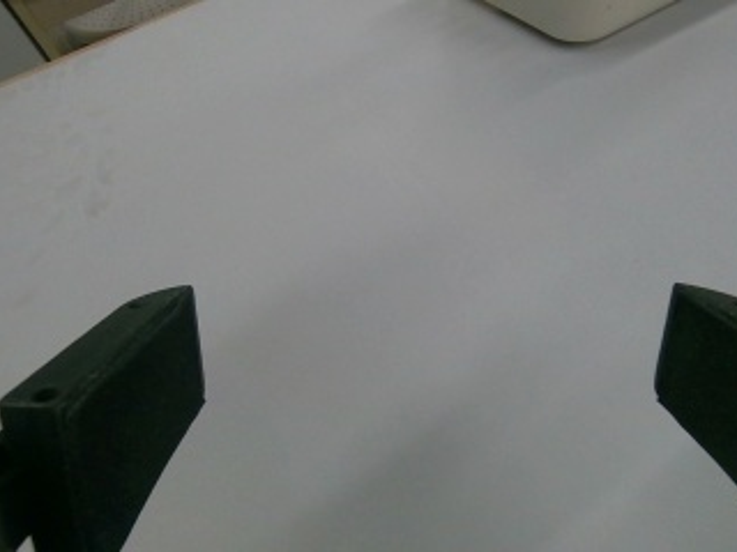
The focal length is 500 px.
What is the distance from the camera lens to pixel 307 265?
0.665 feet

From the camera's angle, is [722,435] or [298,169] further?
[298,169]

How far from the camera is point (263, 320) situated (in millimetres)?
190

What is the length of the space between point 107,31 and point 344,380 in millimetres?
1805

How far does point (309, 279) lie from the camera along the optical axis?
0.20 metres

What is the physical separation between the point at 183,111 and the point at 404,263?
0.18m

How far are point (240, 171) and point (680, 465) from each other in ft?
0.70

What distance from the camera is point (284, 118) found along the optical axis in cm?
26.7

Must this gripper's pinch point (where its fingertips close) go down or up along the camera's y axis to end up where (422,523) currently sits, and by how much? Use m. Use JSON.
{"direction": "down", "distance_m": 0.062}

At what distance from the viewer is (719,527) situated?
12.5cm

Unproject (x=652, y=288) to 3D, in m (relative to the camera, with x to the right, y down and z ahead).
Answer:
(0.097, 0.004, 0.169)

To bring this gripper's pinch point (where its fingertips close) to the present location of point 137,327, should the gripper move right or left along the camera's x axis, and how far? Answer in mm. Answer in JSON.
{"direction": "left", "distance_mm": 46}

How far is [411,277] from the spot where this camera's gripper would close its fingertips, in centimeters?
7.7

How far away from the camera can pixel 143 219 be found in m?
0.24

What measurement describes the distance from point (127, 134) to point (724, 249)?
0.962ft

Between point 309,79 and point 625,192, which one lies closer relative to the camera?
point 625,192

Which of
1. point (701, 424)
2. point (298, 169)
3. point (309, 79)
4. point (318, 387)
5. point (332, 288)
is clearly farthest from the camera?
point (309, 79)

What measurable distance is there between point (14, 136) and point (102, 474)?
1.050ft

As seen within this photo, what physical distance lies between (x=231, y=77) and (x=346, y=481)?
0.821ft

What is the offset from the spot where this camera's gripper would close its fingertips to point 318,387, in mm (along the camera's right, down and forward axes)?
(-28, 30, 56)

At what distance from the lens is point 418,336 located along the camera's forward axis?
0.571ft

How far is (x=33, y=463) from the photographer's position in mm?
59

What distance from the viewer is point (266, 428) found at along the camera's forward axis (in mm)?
163

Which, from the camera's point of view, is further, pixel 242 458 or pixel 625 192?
pixel 625 192

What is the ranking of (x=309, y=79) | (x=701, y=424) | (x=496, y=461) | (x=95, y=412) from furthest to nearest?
1. (x=309, y=79)
2. (x=496, y=461)
3. (x=701, y=424)
4. (x=95, y=412)

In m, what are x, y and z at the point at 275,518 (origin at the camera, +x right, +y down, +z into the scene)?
(-0.027, 0.071, 0.146)

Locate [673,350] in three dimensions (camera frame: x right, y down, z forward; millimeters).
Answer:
(55, 13, 89)
